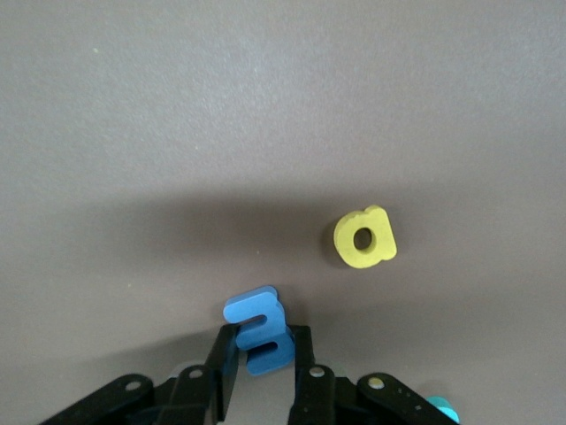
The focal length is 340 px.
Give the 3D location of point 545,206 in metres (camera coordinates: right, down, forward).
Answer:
(0.126, -0.005, 0.164)

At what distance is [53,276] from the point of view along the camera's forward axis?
5.71 inches

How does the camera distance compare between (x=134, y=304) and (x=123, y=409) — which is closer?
(x=123, y=409)

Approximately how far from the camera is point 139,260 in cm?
14.8

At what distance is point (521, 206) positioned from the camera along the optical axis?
0.535 ft

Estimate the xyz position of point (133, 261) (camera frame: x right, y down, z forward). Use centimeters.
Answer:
(-6.6, 2.0, 14.8)

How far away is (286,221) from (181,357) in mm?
79

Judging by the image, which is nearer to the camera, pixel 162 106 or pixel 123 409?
pixel 123 409

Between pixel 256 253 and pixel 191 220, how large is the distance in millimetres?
31

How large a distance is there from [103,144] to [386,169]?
0.396 feet

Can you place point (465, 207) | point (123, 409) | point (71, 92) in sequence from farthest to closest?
point (465, 207), point (71, 92), point (123, 409)

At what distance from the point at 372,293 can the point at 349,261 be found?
23mm

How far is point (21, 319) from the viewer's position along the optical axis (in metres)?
0.146

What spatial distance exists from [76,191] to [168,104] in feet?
0.172

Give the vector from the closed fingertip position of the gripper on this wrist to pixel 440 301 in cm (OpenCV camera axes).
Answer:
(8.6, -2.1, 0.2)

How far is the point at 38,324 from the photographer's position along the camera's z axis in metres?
0.148

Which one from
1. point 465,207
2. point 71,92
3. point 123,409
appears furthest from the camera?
point 465,207

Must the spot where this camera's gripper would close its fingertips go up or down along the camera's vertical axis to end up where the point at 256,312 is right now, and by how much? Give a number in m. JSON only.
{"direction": "up", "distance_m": 0.021}

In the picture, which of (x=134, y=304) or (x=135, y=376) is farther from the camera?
(x=134, y=304)

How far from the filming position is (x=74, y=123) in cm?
13.7

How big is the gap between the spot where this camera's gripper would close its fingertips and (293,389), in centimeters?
2.5

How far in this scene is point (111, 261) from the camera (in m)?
0.147

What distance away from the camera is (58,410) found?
0.154m

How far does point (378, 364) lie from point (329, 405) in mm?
85

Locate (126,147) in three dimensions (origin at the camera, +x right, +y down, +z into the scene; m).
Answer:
(-0.065, -0.028, 0.140)

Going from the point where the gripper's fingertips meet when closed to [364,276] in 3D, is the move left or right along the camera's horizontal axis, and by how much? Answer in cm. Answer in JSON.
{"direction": "right", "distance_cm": 4.7}

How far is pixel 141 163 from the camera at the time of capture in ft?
0.465
